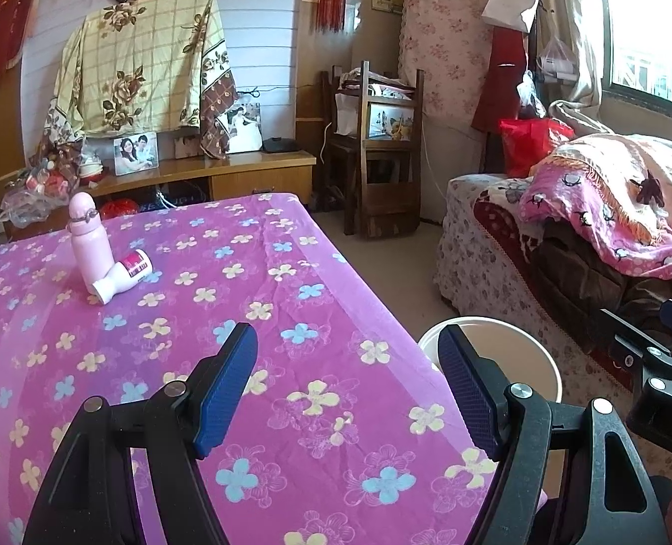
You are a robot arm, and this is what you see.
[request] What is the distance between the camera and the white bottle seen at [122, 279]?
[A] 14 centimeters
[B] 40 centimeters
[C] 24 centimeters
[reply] B
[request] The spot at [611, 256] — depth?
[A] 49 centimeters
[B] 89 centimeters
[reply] A
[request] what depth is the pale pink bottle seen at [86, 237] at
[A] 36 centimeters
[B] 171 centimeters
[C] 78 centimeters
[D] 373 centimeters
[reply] A
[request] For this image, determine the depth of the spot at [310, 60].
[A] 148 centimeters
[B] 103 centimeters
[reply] A
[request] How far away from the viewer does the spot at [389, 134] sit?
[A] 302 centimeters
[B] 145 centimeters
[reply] B
